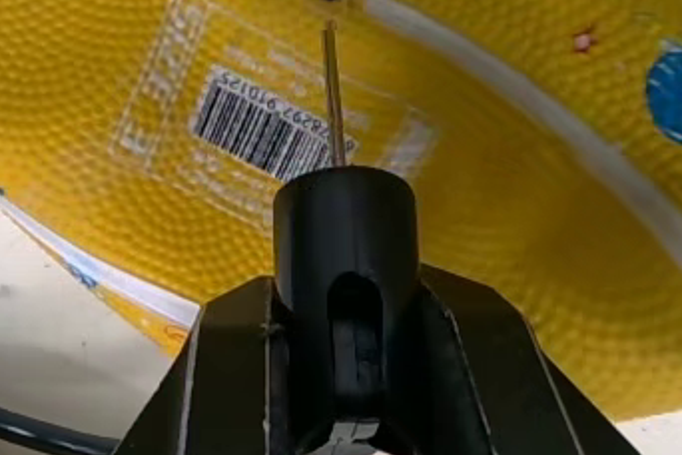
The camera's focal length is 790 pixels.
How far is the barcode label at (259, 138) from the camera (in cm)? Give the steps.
Actual span ~ 1.2 cm
Endpoints: (248, 162), (280, 100)
Span in the image = sqrt((280 - 248)**2 + (162 - 100)**2) = 70 px
Distance = focal length * actual span / span in the image = 790 * 1.2 / 70 = 13.5 cm
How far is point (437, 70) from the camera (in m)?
0.123
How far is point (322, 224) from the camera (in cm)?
9.0
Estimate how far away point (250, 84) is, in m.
0.136
